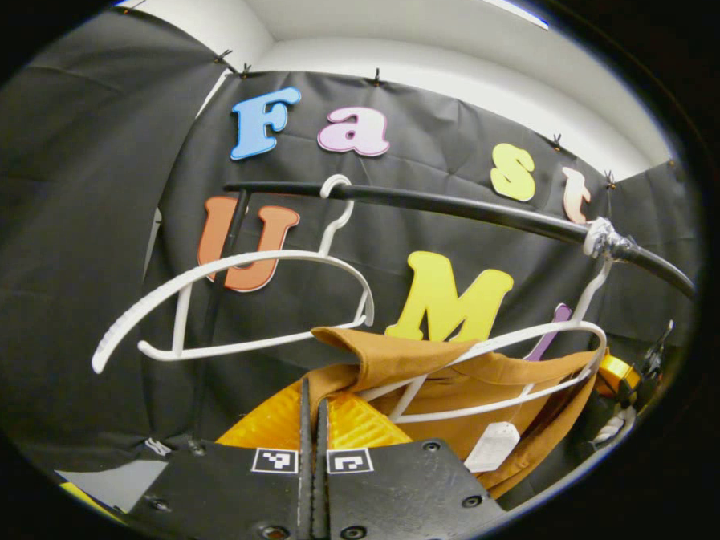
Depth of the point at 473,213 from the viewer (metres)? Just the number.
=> 0.171
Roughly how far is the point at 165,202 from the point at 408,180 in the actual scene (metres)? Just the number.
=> 0.756
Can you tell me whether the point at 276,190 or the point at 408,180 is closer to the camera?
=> point at 276,190
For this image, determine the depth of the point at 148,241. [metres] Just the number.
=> 0.591
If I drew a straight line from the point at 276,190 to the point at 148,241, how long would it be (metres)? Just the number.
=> 0.632
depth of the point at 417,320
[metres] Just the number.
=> 0.645
